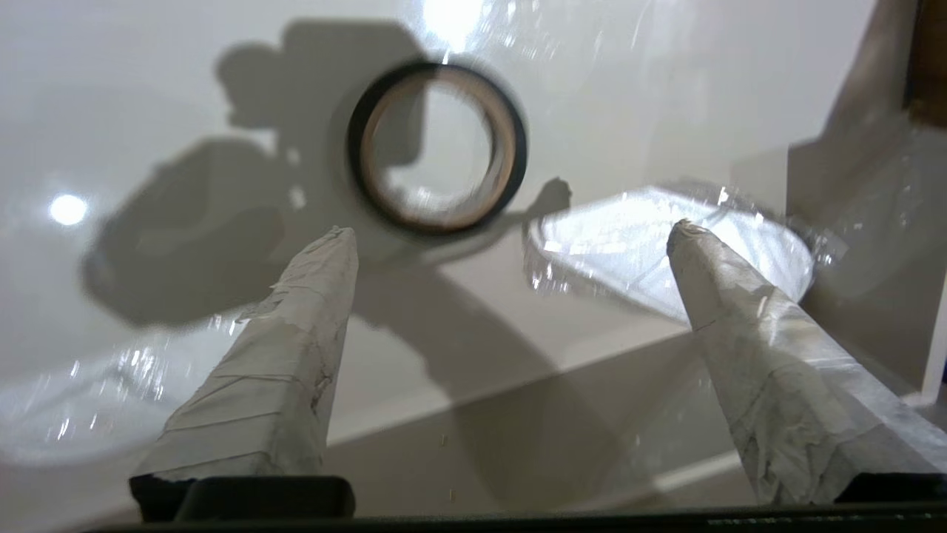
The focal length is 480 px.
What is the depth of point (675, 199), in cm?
37.9
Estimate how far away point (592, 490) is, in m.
0.38
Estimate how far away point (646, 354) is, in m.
0.47
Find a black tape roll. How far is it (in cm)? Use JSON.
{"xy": [412, 75], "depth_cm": 33.1}
